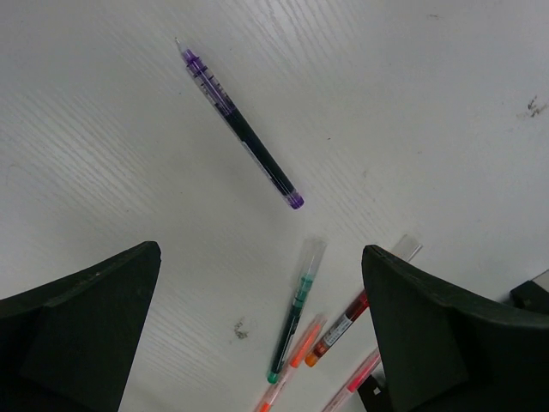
Scanning the image from right to left, is the purple-ended dark pen seen at (x=202, y=76) passed before the pink-red pen seen at (x=372, y=360)?
1. yes
2. no
2
If a robot used the purple-ended dark pen seen at (x=202, y=76)'s position as its estimate of where the pink-red pen seen at (x=372, y=360) is, which way would that estimate be off in the image, left or right?
1. right
2. left
2
In top-left-origin pixel coordinates, would checking whether the y of the purple-ended dark pen seen at (x=202, y=76) is below the y of the orange pen seen at (x=313, y=330) numerically return true?
1. no
2. yes
2
